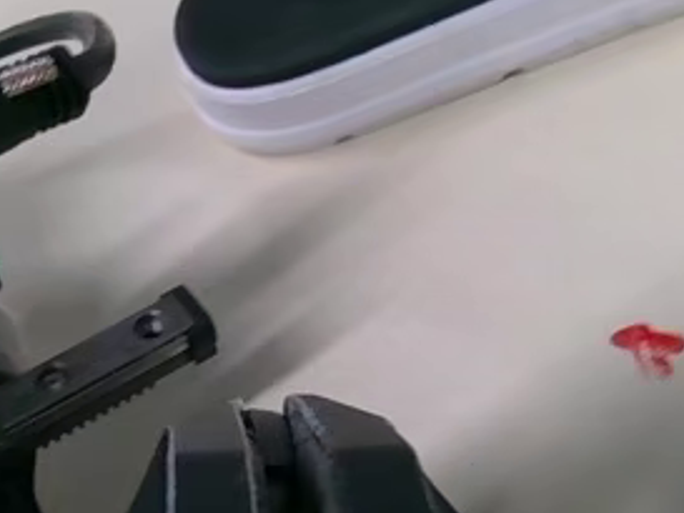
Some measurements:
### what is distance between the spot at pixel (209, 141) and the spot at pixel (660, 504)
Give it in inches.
6.9 in.

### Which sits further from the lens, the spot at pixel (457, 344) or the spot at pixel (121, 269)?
The spot at pixel (121, 269).

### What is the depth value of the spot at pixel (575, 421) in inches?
7.8 in.

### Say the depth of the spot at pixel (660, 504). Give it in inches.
7.1 in.

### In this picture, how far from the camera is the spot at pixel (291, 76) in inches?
11.2 in.

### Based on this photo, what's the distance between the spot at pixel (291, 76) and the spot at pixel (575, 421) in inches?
5.3 in.

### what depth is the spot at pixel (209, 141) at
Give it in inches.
11.9 in.

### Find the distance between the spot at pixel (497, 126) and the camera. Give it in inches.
10.5 in.

